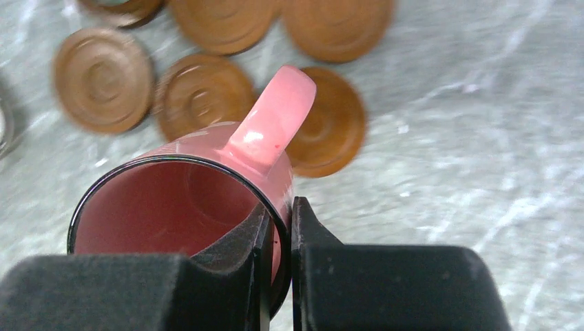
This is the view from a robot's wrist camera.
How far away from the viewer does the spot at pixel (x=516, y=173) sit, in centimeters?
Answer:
30.0 cm.
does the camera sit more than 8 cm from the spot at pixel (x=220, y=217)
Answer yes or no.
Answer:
Yes.
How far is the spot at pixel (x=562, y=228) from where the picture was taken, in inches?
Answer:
12.0 in.
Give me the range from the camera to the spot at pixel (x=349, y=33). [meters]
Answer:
0.283 m.
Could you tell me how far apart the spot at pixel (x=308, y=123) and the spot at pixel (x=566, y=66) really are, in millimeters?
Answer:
252 mm.
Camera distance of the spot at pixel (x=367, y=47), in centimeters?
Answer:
28.2 cm.
